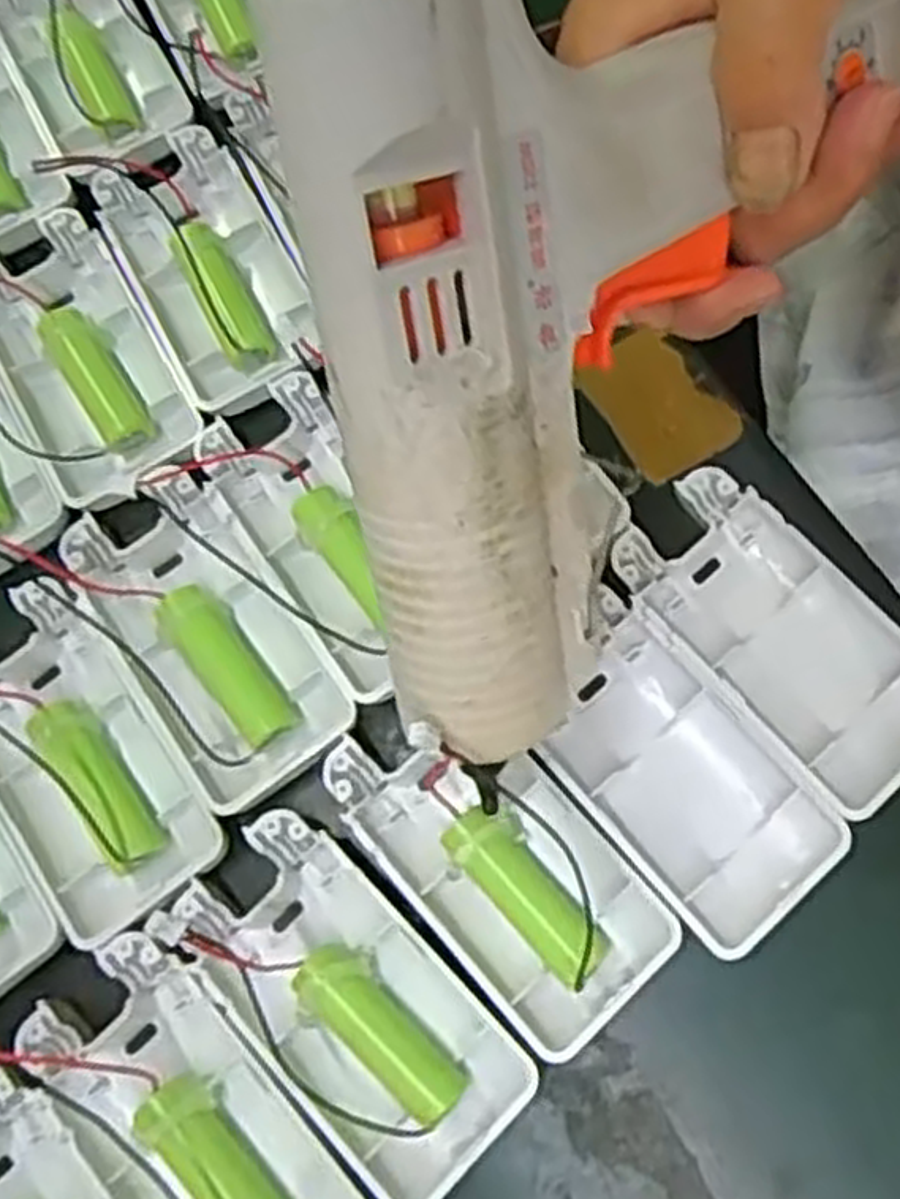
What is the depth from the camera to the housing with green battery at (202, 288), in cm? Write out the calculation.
Edges: (107, 172), (251, 406)
Real size across the line of sight ≈ 8.4 cm
Size in the image = √((251 − 107)² + (406 − 172)²) = 275 px
Focal length ≈ 1170 px
Distance from the camera = focal length × real size ÷ size in the image = 1170 × 8.4 ÷ 275 = 35.7 cm
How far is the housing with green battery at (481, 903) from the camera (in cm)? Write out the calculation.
Edges: (345, 739), (604, 1030)
Real size across the line of sight ≈ 9.8 cm
Size in the image = √((604 − 345)² + (1030 − 739)²) = 390 px
Distance from the camera = focal length × real size ÷ size in the image = 1170 × 9.8 ÷ 390 = 29.4 cm
